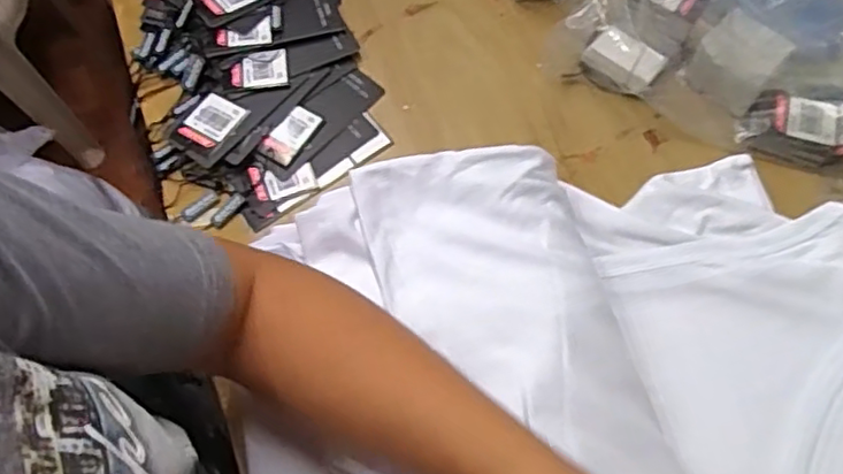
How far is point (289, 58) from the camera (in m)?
0.545
